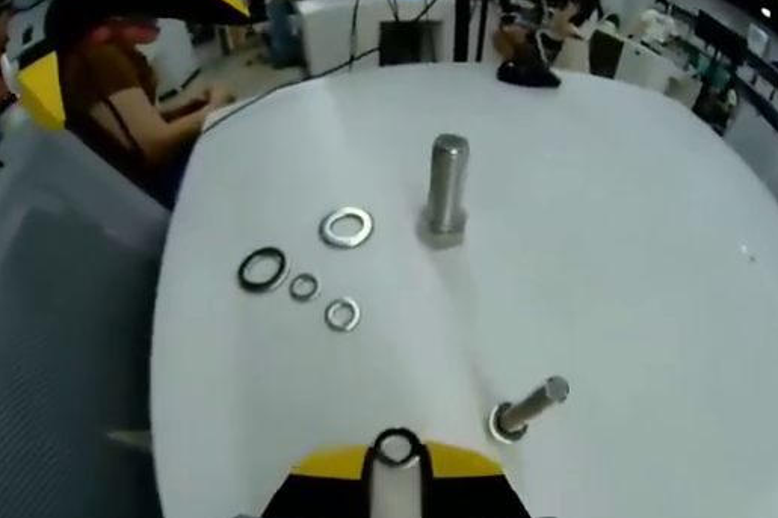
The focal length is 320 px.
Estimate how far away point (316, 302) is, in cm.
17.9
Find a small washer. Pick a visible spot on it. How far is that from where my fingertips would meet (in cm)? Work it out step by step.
Where the fingertips would meet: at (394, 451), depth ≈ 12.5 cm
Small washer: at (345, 242), depth ≈ 19.9 cm
Forward = object depth - fingertip depth = 19.9 - 12.5 = 7.4 cm
Right of the fingertips ≈ -2.9 cm
Down from the fingertips ≈ -10.1 cm
Distance = √(forward² + right² + down²) = √(7.4² + (-2.9)² + (-10.1)²) = 12.9 cm
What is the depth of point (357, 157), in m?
0.252
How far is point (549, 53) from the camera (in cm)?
130.1
